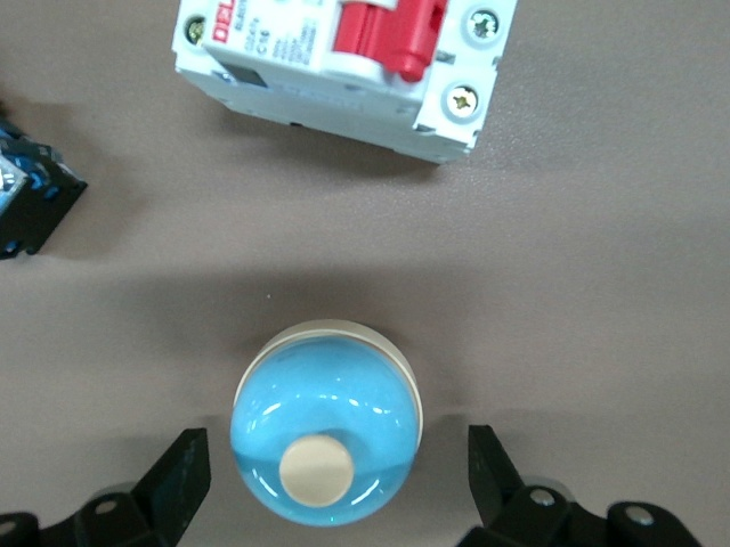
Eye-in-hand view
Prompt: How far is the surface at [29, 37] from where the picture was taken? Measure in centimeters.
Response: 14.2 cm

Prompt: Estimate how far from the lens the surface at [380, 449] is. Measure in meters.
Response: 0.124 m

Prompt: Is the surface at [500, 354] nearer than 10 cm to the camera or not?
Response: No

